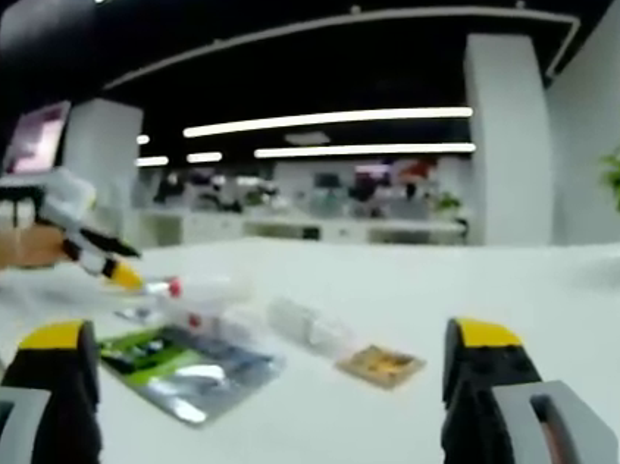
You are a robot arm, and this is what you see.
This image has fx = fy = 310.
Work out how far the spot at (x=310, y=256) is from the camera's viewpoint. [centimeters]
88.9 centimeters from the camera.
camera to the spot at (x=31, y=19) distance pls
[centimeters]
I'd estimate 52.4 centimeters.
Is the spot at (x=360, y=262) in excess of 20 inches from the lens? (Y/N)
Y.
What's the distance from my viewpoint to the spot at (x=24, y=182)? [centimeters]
Close to 55.9 centimeters.
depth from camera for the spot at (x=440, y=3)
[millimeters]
Looks like 2072 millimeters.
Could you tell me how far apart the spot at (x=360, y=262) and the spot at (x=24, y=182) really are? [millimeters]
It comes to 931 millimeters.
